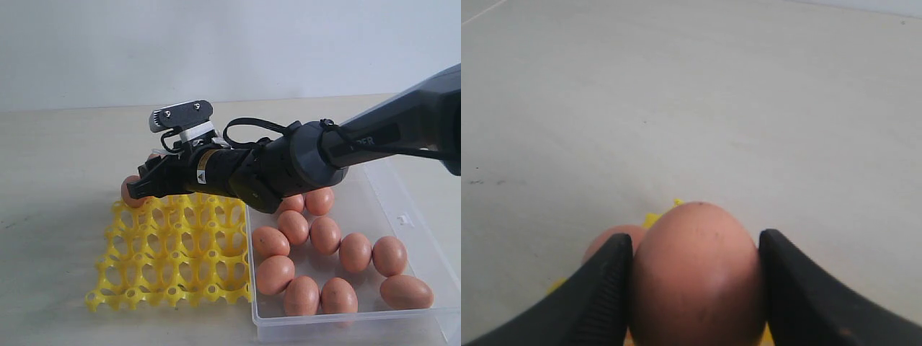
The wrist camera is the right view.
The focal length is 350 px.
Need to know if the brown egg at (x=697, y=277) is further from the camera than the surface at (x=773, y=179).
no

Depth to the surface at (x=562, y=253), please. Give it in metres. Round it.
0.24

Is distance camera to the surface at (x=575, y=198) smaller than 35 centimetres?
yes

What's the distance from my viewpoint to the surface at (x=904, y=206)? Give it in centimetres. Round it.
21

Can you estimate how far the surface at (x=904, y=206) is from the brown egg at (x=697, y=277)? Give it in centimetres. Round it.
17

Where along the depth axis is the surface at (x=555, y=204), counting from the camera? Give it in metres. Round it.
0.27

